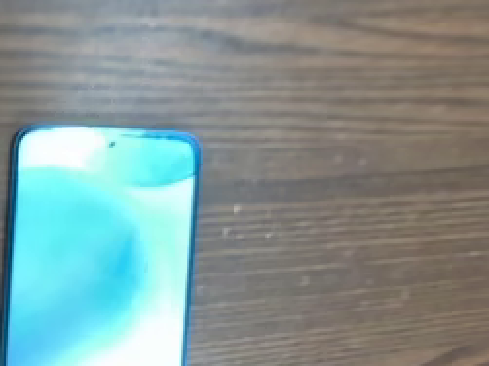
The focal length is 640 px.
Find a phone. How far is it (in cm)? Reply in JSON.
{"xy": [106, 180], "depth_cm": 25.7}
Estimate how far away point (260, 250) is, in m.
0.285
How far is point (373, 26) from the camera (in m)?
0.295
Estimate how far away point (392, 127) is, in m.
0.301
